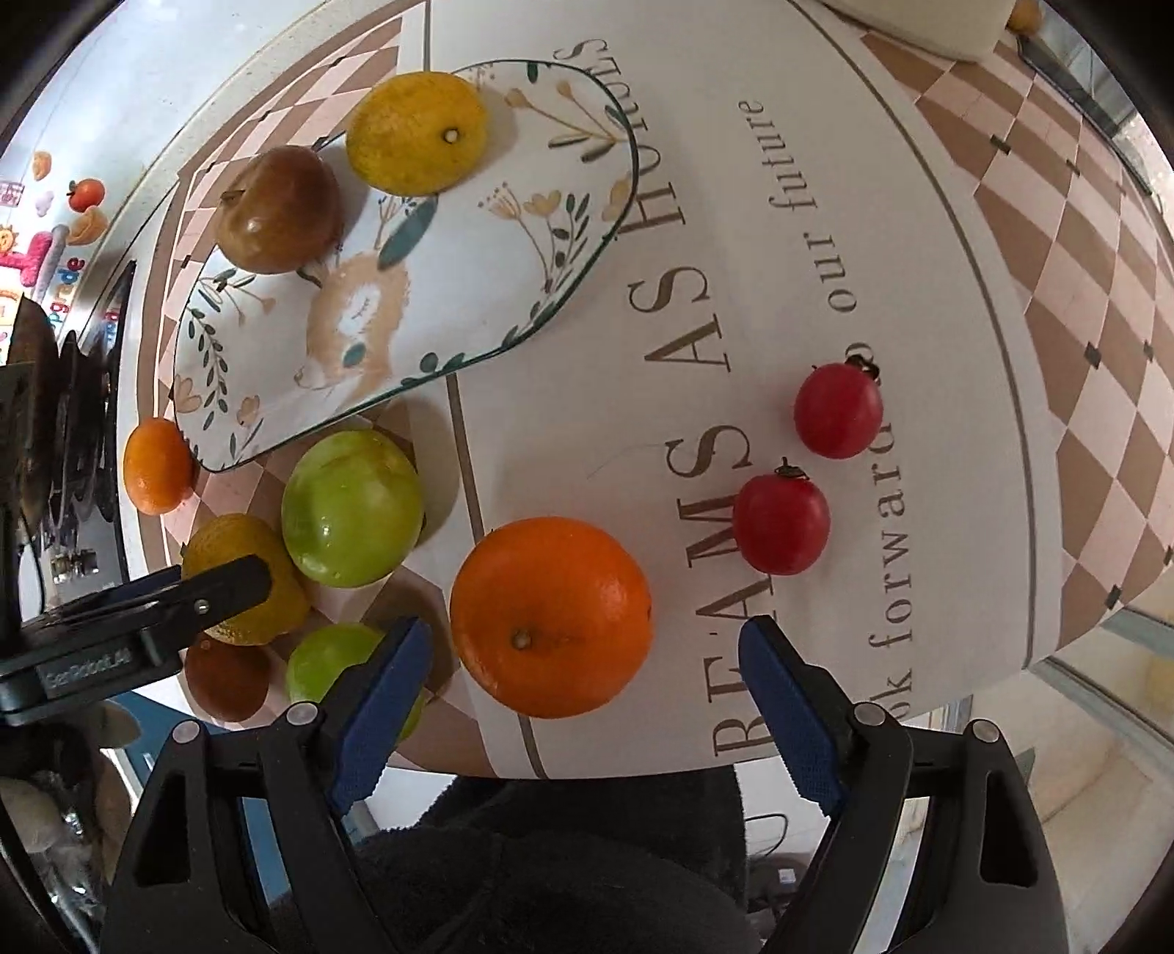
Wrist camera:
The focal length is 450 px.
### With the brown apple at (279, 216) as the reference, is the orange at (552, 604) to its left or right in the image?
right

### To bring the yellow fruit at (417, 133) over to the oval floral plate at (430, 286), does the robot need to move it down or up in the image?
down

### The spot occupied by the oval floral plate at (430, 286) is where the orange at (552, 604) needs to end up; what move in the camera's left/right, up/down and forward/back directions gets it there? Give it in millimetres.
left by 53 millimetres, up by 114 millimetres, forward by 42 millimetres

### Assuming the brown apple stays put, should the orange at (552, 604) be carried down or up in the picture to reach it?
up

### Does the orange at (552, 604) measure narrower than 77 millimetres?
yes

